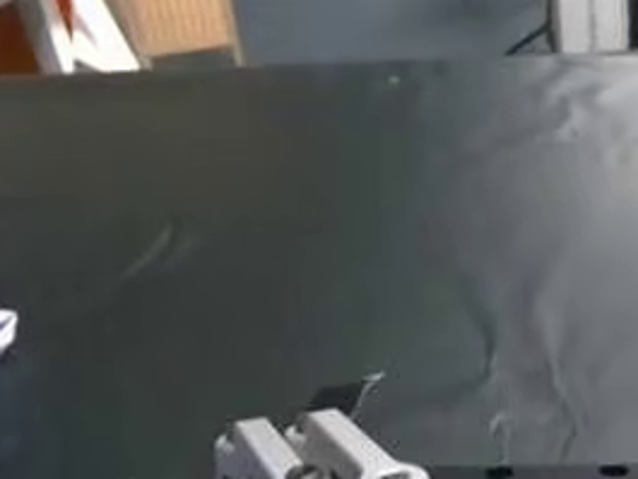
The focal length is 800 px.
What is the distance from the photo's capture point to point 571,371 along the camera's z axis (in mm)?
314

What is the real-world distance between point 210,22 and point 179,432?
2691mm

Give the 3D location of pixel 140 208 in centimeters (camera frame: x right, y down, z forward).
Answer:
(-10.1, -1.9, 50.0)

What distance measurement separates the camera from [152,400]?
1.168 ft

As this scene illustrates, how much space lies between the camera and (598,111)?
1.620ft

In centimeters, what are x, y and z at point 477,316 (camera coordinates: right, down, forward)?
(7.2, 3.5, 35.6)

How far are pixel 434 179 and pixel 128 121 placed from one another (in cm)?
25.4

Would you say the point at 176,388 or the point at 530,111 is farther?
the point at 530,111

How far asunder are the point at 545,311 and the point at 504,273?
0.036 metres

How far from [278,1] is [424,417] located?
3.544 meters

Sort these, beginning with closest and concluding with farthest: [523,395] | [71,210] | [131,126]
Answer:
[523,395] < [71,210] < [131,126]

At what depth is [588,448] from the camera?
0.281m

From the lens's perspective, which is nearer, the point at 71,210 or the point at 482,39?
the point at 71,210

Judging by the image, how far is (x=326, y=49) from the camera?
3070 millimetres

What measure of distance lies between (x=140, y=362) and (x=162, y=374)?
1.5 centimetres

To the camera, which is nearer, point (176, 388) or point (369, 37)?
point (176, 388)

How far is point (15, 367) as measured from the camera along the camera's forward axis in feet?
1.298

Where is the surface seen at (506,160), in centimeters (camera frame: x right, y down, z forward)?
(11.3, -4.8, 46.6)

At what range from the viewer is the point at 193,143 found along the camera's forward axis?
562 mm

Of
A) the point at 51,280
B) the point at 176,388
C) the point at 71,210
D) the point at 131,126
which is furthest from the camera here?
the point at 131,126

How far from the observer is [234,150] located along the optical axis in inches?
21.28

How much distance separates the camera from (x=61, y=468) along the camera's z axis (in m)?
0.336

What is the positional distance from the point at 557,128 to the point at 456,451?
10.29 inches
